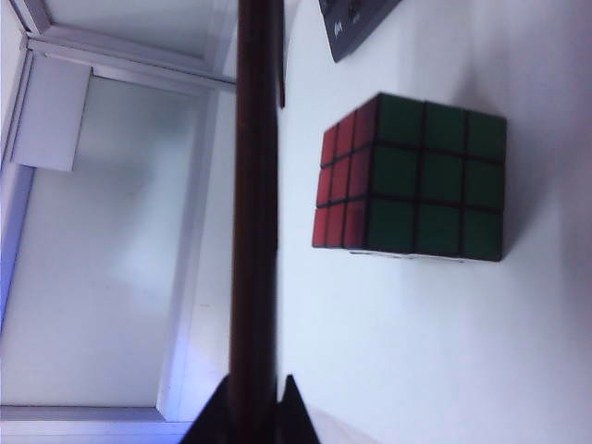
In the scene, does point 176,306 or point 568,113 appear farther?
point 176,306

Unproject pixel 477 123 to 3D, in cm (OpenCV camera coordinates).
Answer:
(6.9, -3.8, 16.4)

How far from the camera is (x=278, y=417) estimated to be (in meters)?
0.081

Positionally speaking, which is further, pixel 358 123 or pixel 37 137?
pixel 37 137

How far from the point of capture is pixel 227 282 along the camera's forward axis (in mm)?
710

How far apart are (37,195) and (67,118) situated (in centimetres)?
13.1

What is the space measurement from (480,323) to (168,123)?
0.683 meters

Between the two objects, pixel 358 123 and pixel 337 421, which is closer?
pixel 358 123

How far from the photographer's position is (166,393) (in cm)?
64.8

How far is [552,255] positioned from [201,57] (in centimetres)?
69.6

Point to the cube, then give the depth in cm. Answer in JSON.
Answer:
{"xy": [416, 177], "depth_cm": 15.3}

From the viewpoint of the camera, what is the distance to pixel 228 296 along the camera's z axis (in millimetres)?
708

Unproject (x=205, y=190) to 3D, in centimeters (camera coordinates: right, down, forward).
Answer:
(-16.3, -5.2, 71.9)

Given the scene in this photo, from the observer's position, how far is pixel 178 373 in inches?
25.89

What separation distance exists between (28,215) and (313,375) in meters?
0.548

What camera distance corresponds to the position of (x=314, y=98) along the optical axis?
434mm

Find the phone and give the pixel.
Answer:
[254, 204]

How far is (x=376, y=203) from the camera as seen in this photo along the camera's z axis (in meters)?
0.148

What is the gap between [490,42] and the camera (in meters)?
0.186
